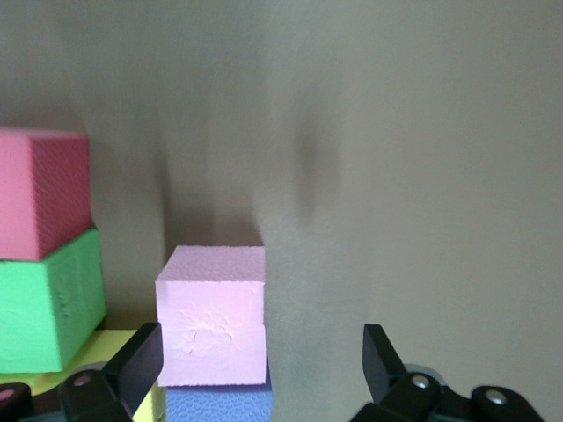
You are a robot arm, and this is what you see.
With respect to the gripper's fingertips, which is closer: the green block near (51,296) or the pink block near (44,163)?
The green block

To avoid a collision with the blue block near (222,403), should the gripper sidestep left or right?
Right

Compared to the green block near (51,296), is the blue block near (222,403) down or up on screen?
Down

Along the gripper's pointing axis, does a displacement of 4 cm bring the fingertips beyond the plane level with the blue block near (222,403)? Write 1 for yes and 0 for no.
1

